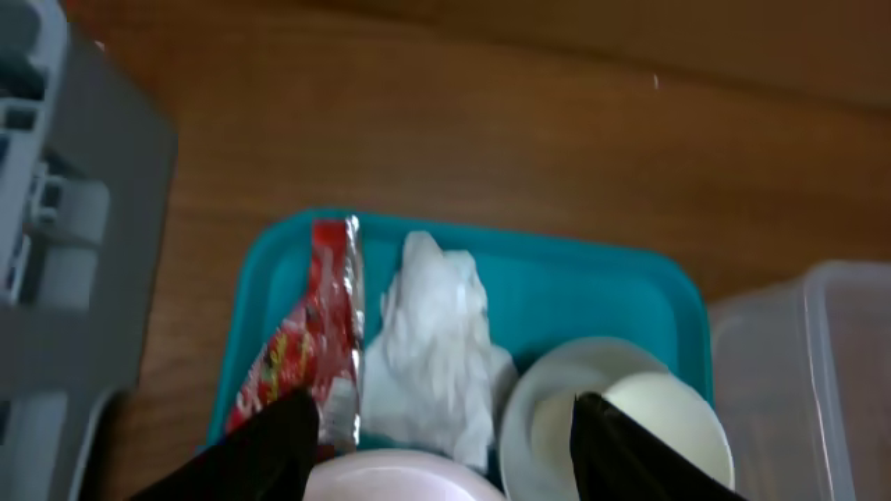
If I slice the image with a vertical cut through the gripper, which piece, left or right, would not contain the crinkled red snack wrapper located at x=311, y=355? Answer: Right.
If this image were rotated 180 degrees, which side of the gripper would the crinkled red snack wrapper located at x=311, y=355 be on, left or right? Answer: Right.
